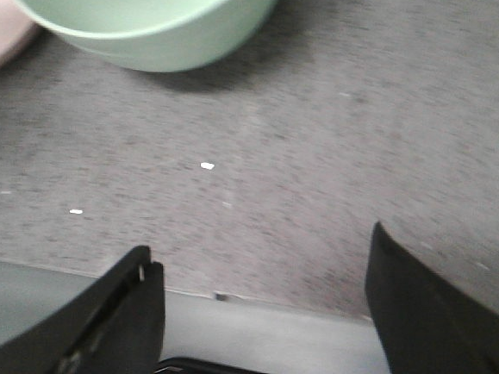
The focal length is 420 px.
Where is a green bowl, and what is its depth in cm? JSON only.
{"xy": [148, 15], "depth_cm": 35.0}
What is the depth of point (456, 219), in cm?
26.2
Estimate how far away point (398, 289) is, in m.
0.09
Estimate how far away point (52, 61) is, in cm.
36.8
